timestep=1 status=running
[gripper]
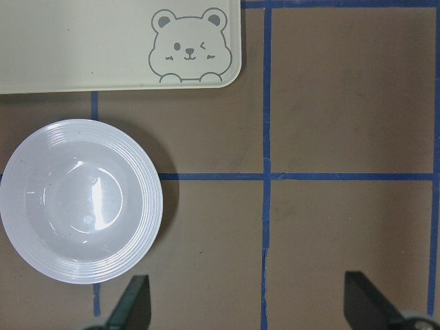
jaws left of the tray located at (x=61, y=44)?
No.
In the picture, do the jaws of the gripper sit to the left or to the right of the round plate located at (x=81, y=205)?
right
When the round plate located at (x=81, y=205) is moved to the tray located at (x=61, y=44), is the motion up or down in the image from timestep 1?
up
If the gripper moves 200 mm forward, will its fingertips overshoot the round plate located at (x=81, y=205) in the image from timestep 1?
No.
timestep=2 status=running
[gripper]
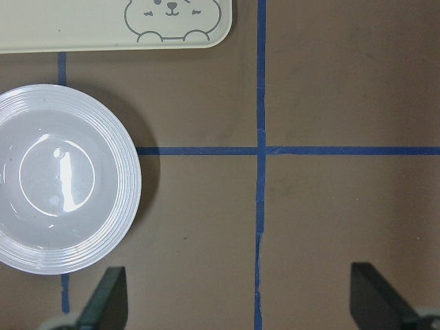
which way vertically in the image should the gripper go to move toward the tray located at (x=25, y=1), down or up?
up
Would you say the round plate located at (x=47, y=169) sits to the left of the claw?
Yes.
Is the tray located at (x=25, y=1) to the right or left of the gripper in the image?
left
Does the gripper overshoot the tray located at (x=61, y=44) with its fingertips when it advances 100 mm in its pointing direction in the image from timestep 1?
No.
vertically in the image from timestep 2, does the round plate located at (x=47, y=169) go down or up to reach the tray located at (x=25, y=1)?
up
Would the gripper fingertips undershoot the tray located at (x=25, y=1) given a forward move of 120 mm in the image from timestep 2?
Yes.
